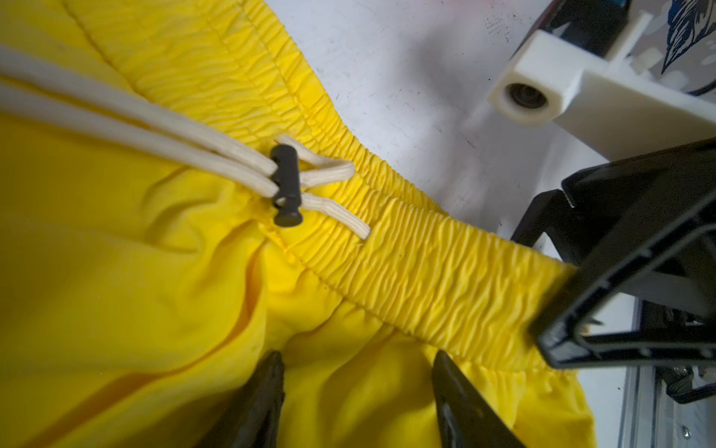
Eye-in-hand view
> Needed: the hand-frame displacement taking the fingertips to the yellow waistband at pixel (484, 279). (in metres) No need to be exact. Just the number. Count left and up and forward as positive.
(-0.05, 0.02, 0.02)
